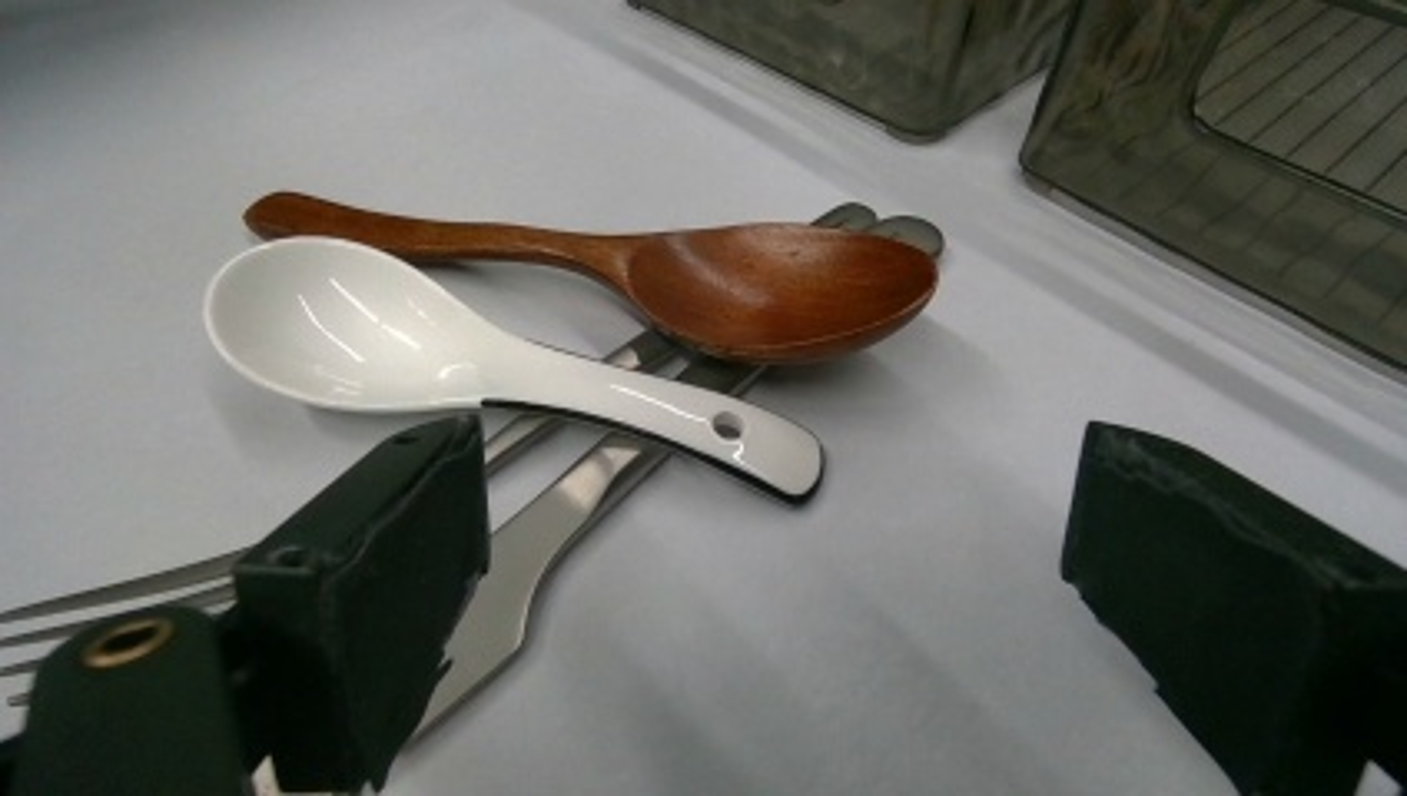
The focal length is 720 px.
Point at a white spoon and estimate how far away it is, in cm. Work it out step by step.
Position in the image: (333, 323)
Edges: (206, 298), (769, 411)
Size in pixels = sqrt((769 - 206)**2 + (411 - 298)**2) = 574 px
Physical size ~ 12.1 cm
Depth = focal length * physical size / size in pixels = 720 * 12.1 / 574 = 15.2 cm
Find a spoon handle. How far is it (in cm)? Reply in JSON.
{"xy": [287, 213], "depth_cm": 19.6}
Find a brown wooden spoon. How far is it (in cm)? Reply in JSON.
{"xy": [774, 293], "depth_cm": 15.0}
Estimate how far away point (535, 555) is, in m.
0.133
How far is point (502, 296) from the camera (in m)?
0.182
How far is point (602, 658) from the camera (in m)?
0.125
